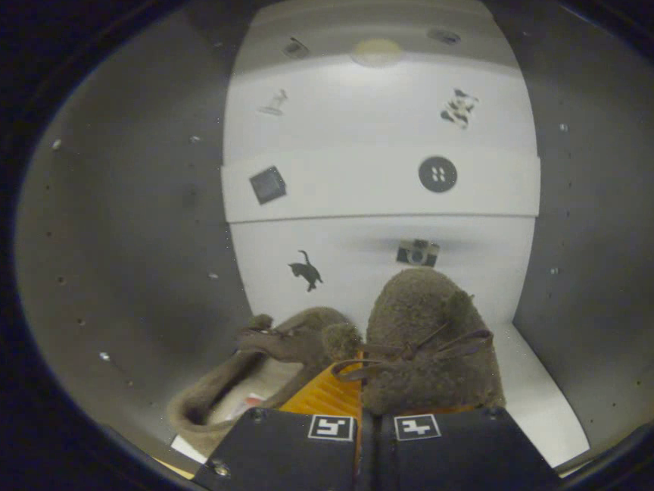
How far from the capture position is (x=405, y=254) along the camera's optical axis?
0.813 feet

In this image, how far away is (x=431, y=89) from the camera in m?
0.194

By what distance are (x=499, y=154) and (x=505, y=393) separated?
0.921 ft

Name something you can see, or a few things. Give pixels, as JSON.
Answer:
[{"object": "fuzzy brown shoe", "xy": [428, 341]}, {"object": "shoe cabinet", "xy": [122, 242]}]

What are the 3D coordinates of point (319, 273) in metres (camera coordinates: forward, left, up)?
(0.272, 0.009, -0.035)

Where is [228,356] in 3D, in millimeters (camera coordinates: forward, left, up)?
(242, 118, -140)

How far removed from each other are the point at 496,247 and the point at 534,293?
8.1cm

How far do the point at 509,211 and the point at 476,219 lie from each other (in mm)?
41

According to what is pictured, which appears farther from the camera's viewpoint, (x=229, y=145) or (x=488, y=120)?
(x=229, y=145)

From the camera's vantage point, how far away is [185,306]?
0.647ft

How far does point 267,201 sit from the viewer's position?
26.0 centimetres

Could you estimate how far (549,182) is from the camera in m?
0.169

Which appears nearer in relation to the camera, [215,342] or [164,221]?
[164,221]

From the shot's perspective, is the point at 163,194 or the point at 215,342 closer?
the point at 163,194

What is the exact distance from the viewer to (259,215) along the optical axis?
0.266m

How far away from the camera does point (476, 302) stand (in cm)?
24.7

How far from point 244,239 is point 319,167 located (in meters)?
0.124

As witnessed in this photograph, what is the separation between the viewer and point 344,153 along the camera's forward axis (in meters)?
0.232
